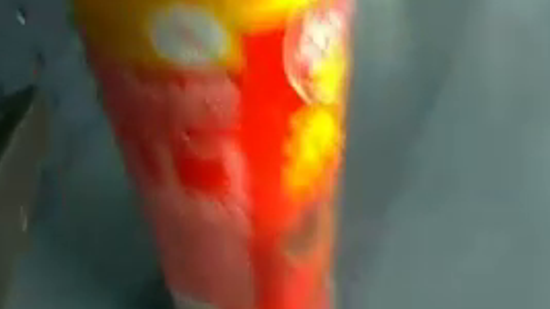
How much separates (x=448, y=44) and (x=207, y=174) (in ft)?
0.801

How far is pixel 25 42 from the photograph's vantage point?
0.287m

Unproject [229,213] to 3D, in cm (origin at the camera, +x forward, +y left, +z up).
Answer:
(18.5, 1.2, -1.6)

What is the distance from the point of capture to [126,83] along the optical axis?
0.152m

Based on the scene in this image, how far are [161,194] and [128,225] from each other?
133mm

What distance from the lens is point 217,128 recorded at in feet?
0.516

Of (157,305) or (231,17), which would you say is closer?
(231,17)

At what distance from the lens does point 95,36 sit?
0.480ft

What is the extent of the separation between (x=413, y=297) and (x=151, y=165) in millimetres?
149

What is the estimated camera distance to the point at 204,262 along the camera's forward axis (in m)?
0.208

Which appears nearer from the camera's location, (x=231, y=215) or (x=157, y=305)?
(x=231, y=215)

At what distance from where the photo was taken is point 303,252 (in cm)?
21.6

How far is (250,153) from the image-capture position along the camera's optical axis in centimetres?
16.6

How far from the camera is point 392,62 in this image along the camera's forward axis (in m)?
0.371

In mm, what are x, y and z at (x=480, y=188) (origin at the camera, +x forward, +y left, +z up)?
(314, -95, -16)

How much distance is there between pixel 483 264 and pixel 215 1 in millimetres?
204

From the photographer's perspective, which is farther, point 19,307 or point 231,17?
point 19,307

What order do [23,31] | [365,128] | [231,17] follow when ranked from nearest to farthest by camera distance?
[231,17] < [23,31] < [365,128]

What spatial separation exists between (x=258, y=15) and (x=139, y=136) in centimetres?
5.1

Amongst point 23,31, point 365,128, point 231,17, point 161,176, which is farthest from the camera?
point 365,128

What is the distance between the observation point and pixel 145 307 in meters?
0.286

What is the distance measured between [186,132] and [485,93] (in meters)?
0.234

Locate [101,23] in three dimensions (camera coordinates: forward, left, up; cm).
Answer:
(14.1, 3.6, 2.7)
